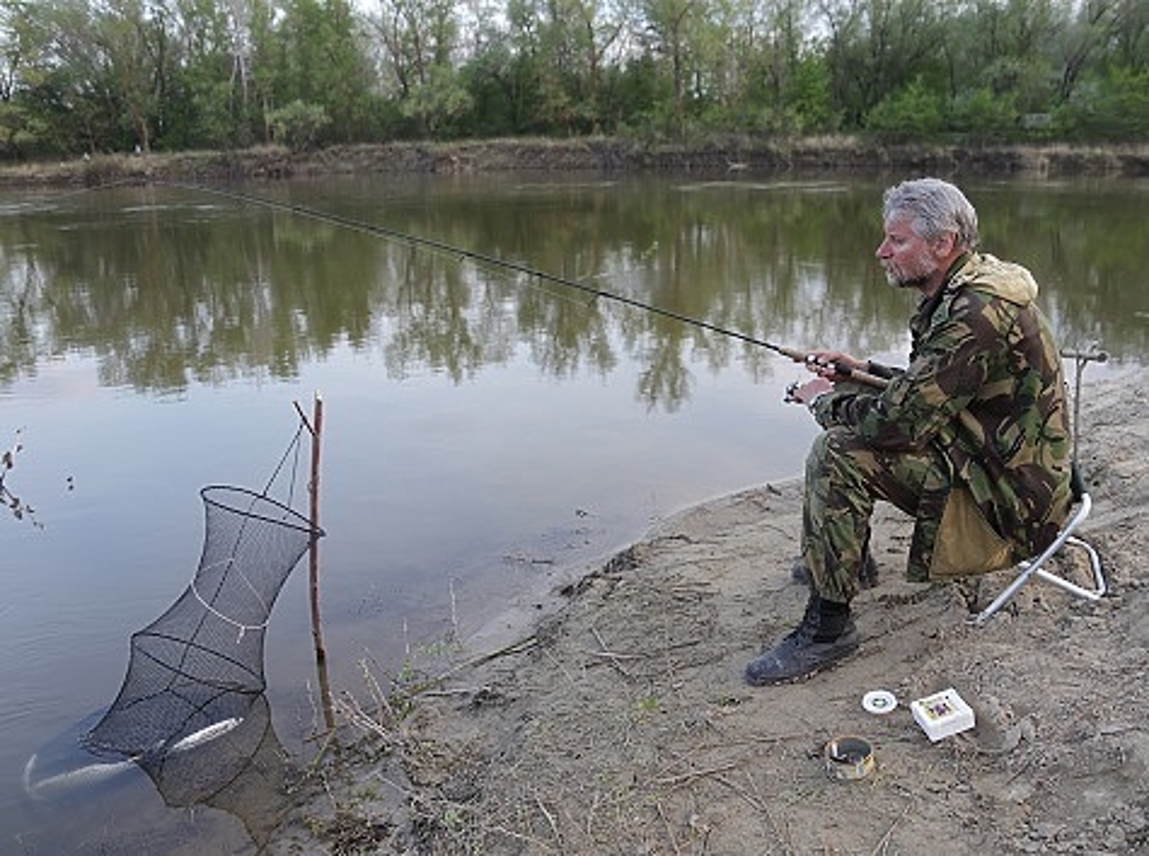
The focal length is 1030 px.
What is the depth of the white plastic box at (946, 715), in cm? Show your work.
Edges: (917, 725), (969, 705)
True size ≈ 17.2 cm
Size in pixels = √((969 - 917)² + (725 - 705)²) = 56 px
Distance = focal length · true size / size in pixels = 1030 · 17.2 / 56 = 316.4 cm
